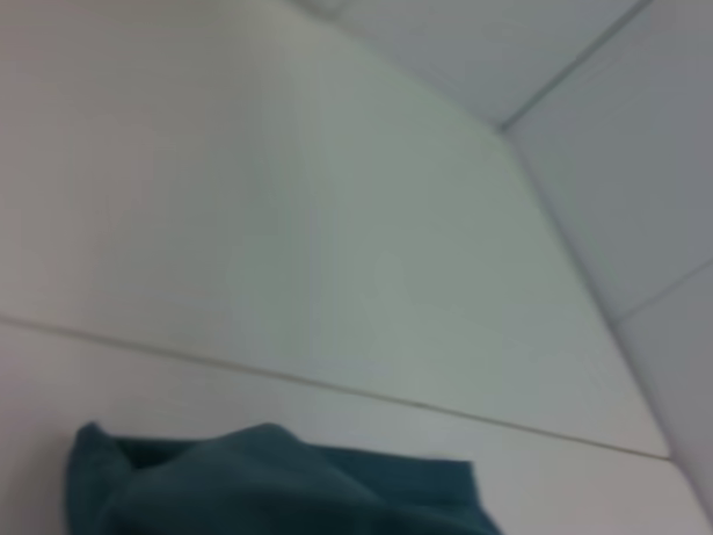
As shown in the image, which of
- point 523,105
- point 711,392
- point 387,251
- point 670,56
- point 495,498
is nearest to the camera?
point 495,498

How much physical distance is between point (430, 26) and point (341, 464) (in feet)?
2.334

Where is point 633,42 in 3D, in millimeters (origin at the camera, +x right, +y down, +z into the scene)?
(404, -329, 1048)

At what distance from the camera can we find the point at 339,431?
1.576ft

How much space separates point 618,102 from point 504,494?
694 millimetres

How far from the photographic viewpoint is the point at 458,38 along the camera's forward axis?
1020 mm

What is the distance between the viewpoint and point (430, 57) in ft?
3.392

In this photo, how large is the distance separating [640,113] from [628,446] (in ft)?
1.602

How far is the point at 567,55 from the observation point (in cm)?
109.2

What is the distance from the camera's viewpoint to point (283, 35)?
0.819 metres

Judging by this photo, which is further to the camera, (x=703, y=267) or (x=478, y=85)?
(x=478, y=85)

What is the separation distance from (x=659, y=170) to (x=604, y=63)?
0.648 ft

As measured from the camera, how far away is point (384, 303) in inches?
24.38

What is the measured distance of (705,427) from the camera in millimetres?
869

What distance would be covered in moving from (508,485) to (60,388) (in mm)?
373

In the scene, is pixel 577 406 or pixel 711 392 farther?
pixel 711 392

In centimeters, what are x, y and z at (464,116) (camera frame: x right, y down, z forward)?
(16.8, -23.6, 111.0)

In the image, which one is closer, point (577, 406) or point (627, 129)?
point (577, 406)

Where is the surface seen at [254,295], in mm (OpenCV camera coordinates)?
(-73, 20, 504)

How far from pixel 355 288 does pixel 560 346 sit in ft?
1.115

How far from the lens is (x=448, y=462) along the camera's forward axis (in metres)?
0.542

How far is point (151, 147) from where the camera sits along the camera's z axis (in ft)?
1.720

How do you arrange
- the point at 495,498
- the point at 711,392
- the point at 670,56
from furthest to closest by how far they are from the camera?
the point at 670,56, the point at 711,392, the point at 495,498
